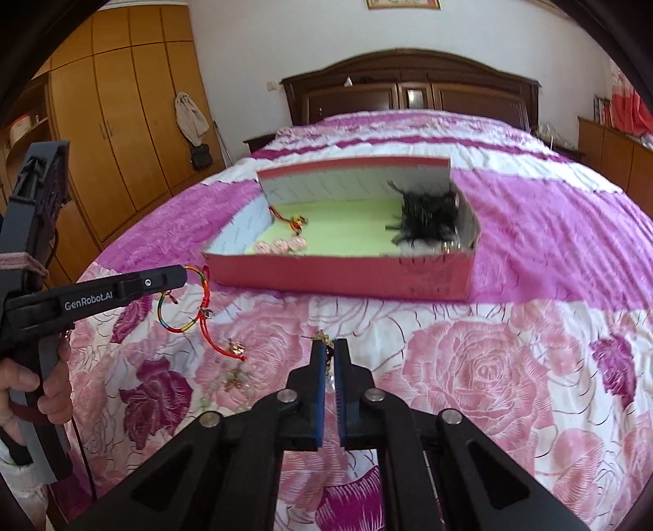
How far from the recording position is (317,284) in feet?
0.739

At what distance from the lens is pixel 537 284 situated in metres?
0.173

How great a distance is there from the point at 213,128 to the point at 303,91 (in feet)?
3.324

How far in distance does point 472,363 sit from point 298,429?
139 mm

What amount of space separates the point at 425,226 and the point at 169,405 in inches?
11.96

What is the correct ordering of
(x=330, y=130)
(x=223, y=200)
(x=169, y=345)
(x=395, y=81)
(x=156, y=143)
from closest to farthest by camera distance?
(x=169, y=345) → (x=223, y=200) → (x=330, y=130) → (x=395, y=81) → (x=156, y=143)

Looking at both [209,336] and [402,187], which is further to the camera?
[402,187]

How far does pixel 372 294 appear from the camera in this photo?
21.5 centimetres

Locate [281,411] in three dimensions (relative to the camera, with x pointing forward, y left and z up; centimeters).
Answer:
(7.0, 1.4, -4.0)

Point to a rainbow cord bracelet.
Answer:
(179, 303)

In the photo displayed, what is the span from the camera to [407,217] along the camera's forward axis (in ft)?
0.969

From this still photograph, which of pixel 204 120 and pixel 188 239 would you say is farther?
pixel 204 120

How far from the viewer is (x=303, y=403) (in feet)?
0.254

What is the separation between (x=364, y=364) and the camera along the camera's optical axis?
6.71 inches

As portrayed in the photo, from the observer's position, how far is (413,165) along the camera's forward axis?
26.7 centimetres

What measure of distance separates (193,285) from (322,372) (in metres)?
0.249

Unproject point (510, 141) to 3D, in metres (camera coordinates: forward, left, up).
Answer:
(0.762, -0.824, 0.640)

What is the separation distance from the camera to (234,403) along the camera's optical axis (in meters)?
0.162
